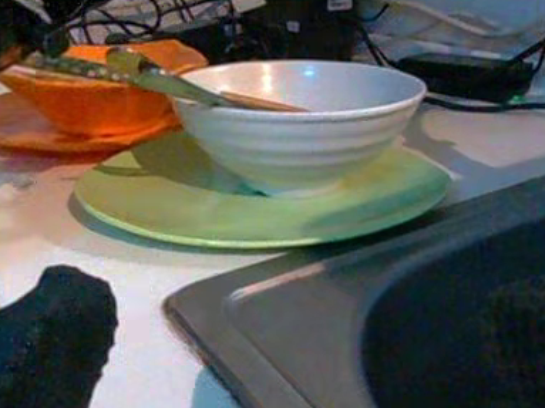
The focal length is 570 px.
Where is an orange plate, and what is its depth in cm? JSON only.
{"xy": [9, 122], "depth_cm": 48.7}
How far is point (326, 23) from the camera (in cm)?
71.4
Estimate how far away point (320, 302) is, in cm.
26.0
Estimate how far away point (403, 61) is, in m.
0.64
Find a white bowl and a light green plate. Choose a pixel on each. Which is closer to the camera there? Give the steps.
White bowl: at (283, 152), depth ~ 30.4 cm
Light green plate: at (160, 191), depth ~ 36.3 cm
Comparison: 30.4 < 36.3
Closer to the camera: white bowl
